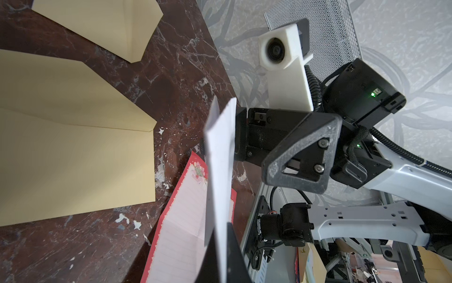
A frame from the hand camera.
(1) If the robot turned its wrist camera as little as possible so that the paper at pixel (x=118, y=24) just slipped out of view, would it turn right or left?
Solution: right
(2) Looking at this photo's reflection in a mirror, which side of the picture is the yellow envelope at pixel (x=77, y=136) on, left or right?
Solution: right
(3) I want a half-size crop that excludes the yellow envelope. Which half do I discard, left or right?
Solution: left
